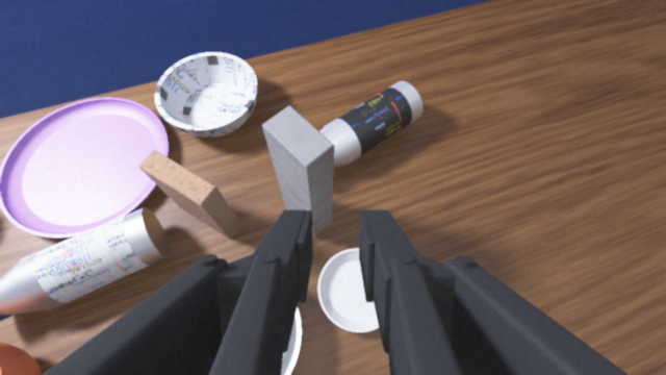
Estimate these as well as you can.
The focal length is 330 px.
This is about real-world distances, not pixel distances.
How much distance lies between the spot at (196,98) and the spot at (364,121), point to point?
Around 19.6 cm.
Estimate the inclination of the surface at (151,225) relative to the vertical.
Around 0 deg.
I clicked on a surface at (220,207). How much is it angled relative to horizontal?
Around 90 deg.
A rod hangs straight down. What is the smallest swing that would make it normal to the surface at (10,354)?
Around 86 deg.
